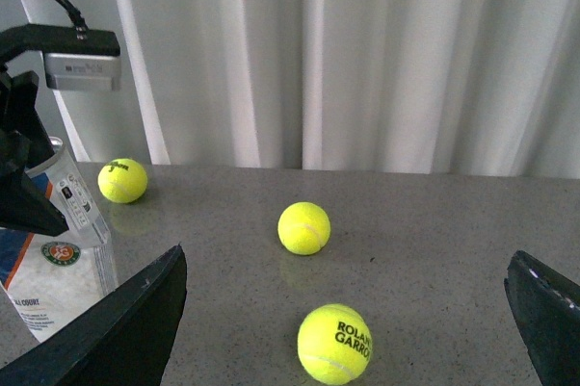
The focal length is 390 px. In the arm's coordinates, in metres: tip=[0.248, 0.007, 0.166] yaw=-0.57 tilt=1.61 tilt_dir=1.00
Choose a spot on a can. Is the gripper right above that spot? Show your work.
Can: pixel (56, 276)
Spot straight below the gripper: below the image
Error right in the image ~ -0.197 m
Error up in the image ~ 0.134 m
Image right, in the arm's axes = (cos(yaw), sin(yaw)) = (cos(-0.57), sin(-0.57)) = (0.842, -0.540)
Image up, in the arm's axes = (-sin(yaw), cos(yaw)) = (0.540, 0.842)
Move = error right * image right + error up * image up = -0.197 * (0.842, -0.540) + 0.134 * (0.540, 0.842) = (-0.094, 0.219) m
New position = tip + move = (0.248, 0.007) + (-0.094, 0.219) = (0.154, 0.226) m
Length of the move = sqrt((-0.094)**2 + 0.219**2) = 0.238 m
Lined up (within 0.02 m)? 0.238 >= 0.02, so no
